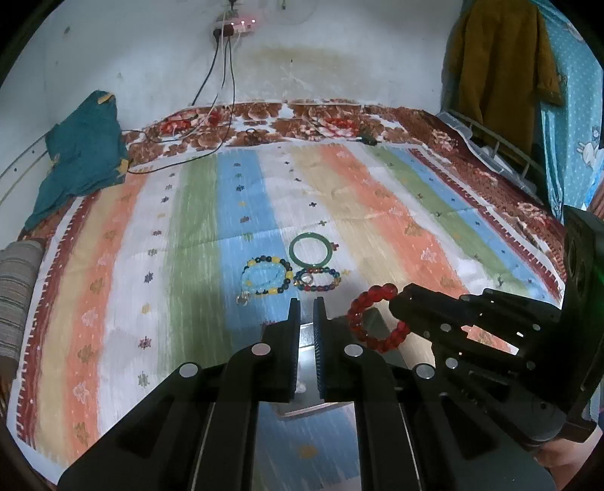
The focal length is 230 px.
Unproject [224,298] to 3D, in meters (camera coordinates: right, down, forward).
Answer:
(-0.120, 0.073, 0.322)

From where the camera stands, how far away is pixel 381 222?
18.41 inches

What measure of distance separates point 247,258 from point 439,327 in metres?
0.320

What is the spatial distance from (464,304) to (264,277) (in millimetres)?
287

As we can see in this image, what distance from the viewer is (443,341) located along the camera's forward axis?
0.343ft

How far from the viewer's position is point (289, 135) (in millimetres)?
757

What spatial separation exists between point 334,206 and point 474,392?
44.9cm

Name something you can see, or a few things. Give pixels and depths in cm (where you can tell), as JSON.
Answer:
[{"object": "shiny metal tray", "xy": [372, 319], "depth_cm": 24.9}, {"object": "green bangle", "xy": [312, 250]}, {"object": "multicoloured bead bracelet", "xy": [317, 280]}]

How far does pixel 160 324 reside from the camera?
27.4cm

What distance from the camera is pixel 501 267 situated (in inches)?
16.05

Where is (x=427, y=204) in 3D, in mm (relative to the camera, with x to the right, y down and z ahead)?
(325, -118, 552)

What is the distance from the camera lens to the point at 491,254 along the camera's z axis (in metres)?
0.436

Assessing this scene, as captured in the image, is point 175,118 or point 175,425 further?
point 175,118

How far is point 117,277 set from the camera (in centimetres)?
31.2

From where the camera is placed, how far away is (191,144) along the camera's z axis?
0.675 m

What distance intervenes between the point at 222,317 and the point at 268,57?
971mm

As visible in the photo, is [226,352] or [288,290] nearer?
[226,352]

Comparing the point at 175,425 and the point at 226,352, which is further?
the point at 226,352
